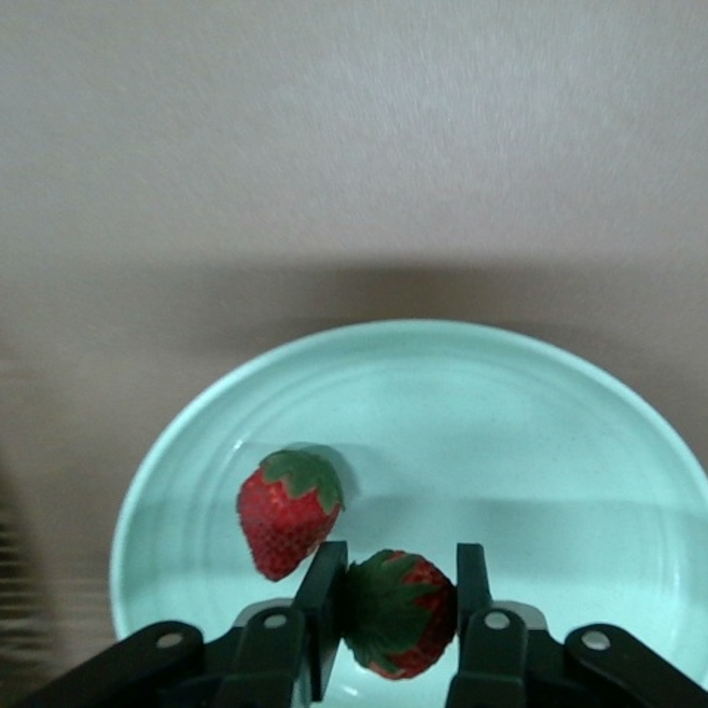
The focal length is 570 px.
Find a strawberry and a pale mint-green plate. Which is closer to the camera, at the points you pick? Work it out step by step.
Strawberry: at (291, 497), depth ≈ 16.8 cm
Pale mint-green plate: at (475, 434), depth ≈ 18.9 cm
Compare the depths: 16.8 < 18.9
Closer: strawberry
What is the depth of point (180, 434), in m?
0.167
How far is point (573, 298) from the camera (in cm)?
18.1
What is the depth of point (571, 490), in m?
0.194
